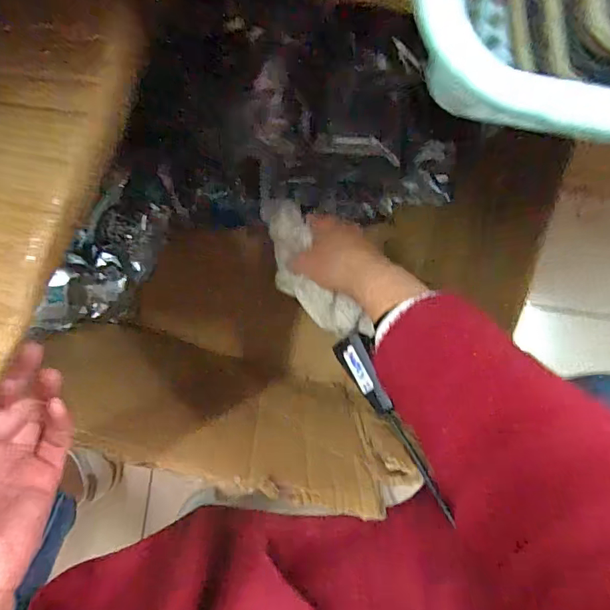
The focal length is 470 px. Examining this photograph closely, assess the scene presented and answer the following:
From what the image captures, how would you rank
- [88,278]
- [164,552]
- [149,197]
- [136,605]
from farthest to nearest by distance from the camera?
[149,197], [88,278], [164,552], [136,605]

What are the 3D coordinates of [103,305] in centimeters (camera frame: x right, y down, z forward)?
(-26.2, 0.1, 61.3)

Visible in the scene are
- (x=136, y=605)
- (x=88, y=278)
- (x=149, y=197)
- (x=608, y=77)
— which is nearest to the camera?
(x=608, y=77)

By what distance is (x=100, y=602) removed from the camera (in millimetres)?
385

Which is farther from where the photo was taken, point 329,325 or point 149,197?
point 149,197

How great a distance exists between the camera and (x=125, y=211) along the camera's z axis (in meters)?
0.645

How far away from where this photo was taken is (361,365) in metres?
0.381

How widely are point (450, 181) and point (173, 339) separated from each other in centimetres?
45.6

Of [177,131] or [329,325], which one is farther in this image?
[177,131]

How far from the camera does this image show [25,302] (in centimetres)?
26.1

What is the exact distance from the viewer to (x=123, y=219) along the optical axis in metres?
0.646

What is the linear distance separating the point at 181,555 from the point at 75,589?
9.0 centimetres

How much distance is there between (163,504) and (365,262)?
51.1 cm

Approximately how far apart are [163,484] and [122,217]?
392mm

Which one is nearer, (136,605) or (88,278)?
(136,605)

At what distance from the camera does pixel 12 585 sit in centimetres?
24.7

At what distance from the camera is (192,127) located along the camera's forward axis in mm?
642

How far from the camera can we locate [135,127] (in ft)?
2.029

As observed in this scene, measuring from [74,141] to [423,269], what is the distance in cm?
54.4

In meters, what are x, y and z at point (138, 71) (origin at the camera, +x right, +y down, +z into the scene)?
(-0.209, -0.293, 0.593)

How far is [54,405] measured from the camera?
288 mm

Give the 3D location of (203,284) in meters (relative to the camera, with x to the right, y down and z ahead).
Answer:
(-0.149, -0.030, 0.690)

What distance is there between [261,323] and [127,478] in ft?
0.977
